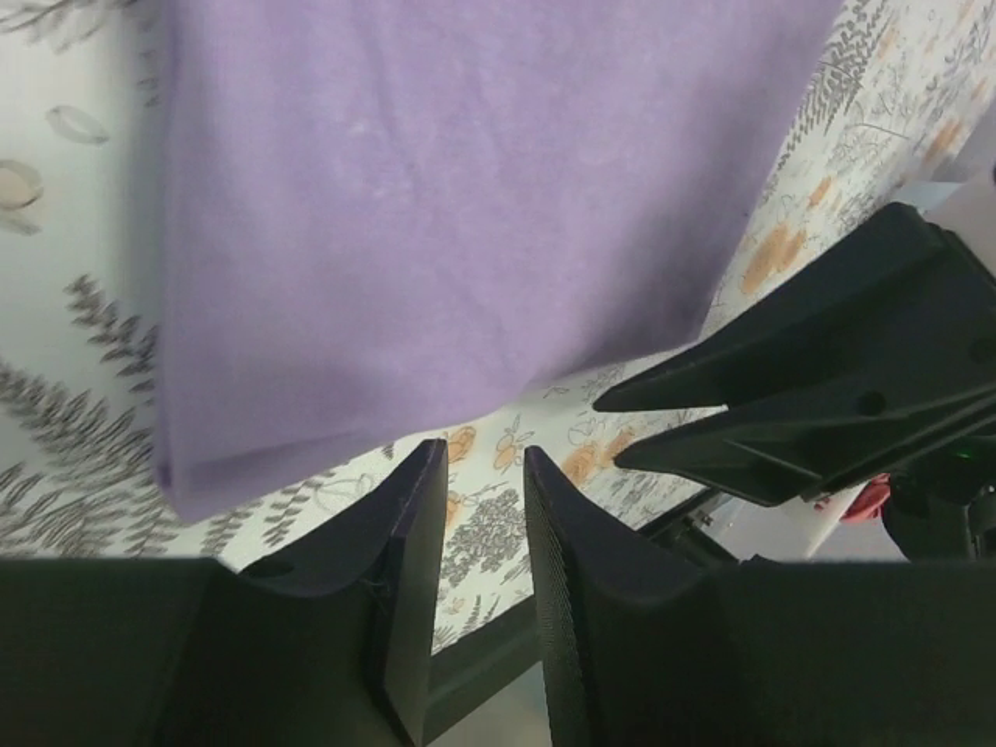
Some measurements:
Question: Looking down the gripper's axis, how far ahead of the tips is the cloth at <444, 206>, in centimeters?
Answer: ~5 centimetres

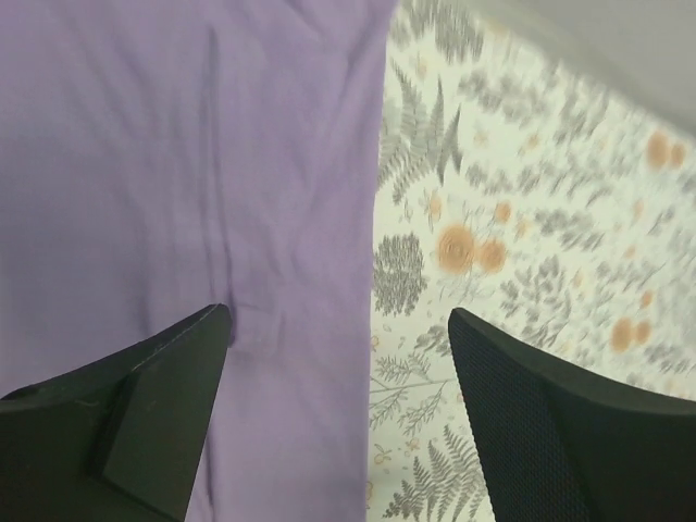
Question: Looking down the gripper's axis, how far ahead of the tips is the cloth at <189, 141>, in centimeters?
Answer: ~13 centimetres

